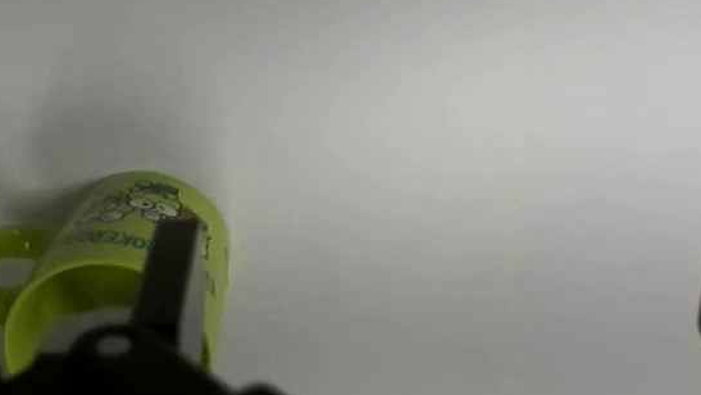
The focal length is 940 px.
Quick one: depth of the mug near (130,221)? Somewhere near 39.4 centimeters.
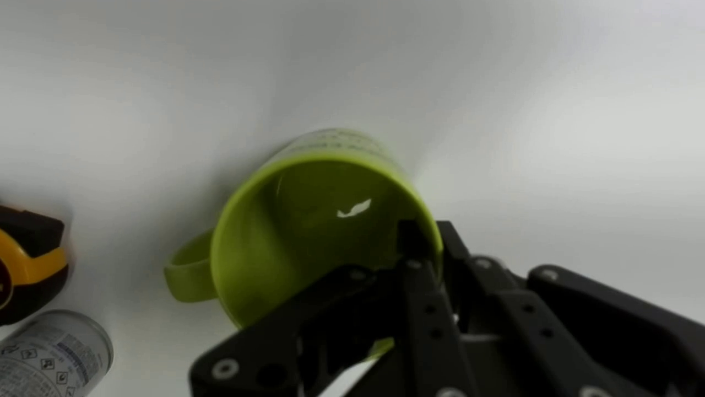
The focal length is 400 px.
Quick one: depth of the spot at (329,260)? Somewhere near 22.4 centimeters.
